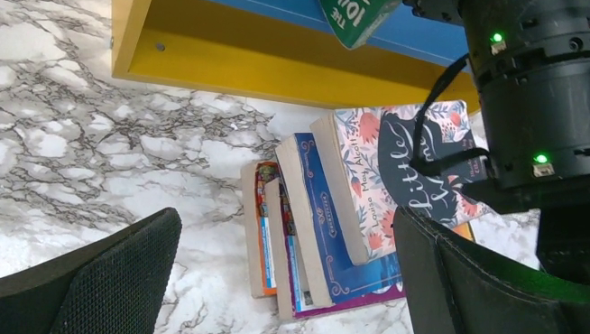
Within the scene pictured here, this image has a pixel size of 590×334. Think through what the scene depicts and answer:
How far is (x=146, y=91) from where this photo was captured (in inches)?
15.38

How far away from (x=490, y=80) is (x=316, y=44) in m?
0.370

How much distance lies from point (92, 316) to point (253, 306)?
303mm

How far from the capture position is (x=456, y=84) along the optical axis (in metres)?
0.623

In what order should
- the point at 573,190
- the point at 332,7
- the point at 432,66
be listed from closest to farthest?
the point at 573,190, the point at 332,7, the point at 432,66

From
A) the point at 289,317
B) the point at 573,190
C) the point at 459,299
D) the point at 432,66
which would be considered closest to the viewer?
the point at 459,299

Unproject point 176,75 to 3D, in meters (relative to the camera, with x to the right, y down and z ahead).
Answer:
(-0.121, -0.093, 0.401)

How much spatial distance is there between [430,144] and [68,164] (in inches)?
13.15

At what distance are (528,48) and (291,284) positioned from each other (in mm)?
262

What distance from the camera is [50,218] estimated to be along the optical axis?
313 millimetres

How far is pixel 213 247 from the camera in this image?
37.3cm

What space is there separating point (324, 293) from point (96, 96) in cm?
27.2

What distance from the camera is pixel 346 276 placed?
1.061ft

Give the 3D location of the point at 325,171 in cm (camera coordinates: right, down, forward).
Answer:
(2.6, 0.4, 34.0)

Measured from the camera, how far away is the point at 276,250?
36.8cm

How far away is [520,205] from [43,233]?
330 millimetres

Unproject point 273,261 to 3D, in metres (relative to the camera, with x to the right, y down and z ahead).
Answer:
(-0.020, 0.089, 0.371)

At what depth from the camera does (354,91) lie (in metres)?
0.535

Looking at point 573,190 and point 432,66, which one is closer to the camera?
point 573,190

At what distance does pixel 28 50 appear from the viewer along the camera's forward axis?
1.139ft

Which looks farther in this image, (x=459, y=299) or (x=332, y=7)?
(x=332, y=7)

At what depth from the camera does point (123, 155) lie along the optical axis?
1.175ft

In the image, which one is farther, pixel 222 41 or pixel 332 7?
pixel 222 41
